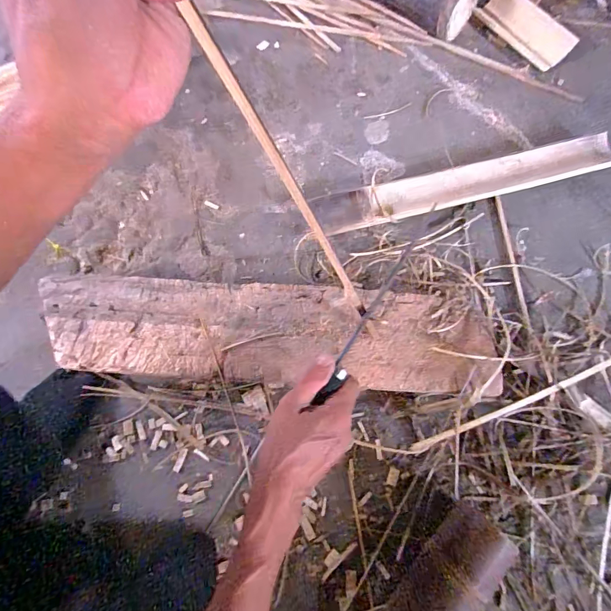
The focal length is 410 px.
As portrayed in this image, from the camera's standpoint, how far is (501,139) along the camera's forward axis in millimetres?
617

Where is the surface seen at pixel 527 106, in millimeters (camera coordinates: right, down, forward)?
(355, -318, 623)

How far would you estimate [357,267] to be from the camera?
21.93 inches

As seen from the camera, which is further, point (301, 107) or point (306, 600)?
point (301, 107)

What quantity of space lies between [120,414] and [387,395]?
0.331m

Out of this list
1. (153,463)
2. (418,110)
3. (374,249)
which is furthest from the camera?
(418,110)

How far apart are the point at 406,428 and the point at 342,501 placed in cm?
11.2

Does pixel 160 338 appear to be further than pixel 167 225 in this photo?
No

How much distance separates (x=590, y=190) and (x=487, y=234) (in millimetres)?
175

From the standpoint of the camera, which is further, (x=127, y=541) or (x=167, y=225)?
(x=167, y=225)

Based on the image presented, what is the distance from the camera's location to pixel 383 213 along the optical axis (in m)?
0.573

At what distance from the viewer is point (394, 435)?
0.495 meters

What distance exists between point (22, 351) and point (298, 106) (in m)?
0.536

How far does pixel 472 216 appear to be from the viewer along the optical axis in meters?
0.569

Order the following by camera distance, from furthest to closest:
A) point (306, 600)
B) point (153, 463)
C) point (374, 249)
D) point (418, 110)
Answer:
point (418, 110)
point (374, 249)
point (153, 463)
point (306, 600)

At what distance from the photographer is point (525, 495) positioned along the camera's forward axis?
458 mm

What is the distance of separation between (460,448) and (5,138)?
50.0 centimetres

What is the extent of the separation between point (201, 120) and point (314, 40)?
0.247 m

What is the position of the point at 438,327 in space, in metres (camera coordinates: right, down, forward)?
(0.162, 0.026, 0.493)

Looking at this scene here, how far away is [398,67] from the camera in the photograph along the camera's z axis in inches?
25.88

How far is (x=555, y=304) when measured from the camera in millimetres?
532

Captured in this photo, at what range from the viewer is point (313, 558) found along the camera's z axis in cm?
46.0

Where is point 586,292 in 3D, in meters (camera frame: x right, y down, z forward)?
(0.378, -0.018, 0.535)
